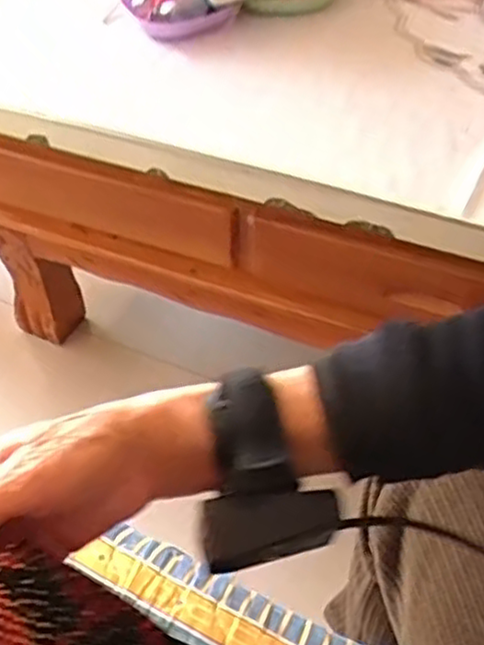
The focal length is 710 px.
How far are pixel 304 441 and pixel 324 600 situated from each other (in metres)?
0.432

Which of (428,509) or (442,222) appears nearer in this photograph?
(428,509)

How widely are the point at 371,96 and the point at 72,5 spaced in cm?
43.8

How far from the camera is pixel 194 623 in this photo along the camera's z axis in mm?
459

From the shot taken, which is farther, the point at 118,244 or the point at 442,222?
the point at 118,244

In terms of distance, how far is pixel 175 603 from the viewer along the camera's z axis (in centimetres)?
46.7

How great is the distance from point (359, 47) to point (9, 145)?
41.8 centimetres

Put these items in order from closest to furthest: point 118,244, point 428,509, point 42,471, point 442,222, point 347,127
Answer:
point 42,471
point 428,509
point 442,222
point 347,127
point 118,244

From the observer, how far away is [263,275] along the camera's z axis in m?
0.837

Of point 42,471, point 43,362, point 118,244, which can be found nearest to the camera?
point 42,471

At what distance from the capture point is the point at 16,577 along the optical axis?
294mm

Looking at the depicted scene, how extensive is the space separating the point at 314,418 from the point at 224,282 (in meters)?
0.539

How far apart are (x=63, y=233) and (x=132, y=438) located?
2.151 ft

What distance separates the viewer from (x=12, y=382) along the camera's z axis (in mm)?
1202

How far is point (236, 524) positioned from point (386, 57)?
2.277 ft

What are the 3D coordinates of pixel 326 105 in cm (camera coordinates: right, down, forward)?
(8.5, -22.3, 80.9)

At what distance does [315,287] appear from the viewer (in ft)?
2.685

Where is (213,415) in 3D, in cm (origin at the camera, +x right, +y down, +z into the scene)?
(-1.4, 4.5, 33.9)

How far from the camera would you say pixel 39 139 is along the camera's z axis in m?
0.809

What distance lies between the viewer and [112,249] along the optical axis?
35.92 inches

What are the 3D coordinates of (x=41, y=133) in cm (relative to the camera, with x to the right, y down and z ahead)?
(-22.2, -20.3, 80.0)

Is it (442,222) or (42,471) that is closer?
(42,471)

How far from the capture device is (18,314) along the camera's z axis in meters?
1.139
